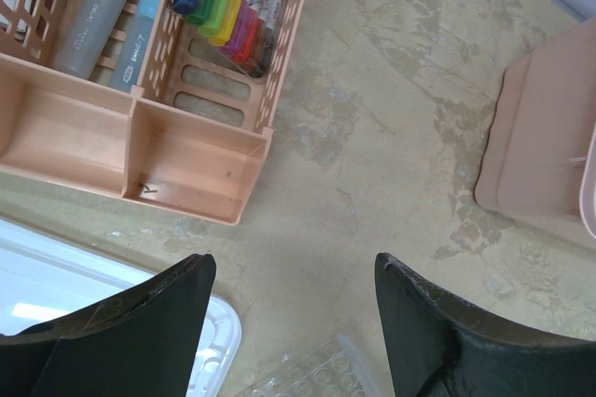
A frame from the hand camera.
To line up with the pink bin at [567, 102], the gripper must shift right.
Along where the gripper points, the separation between its tips and the pink bin is 175 mm.
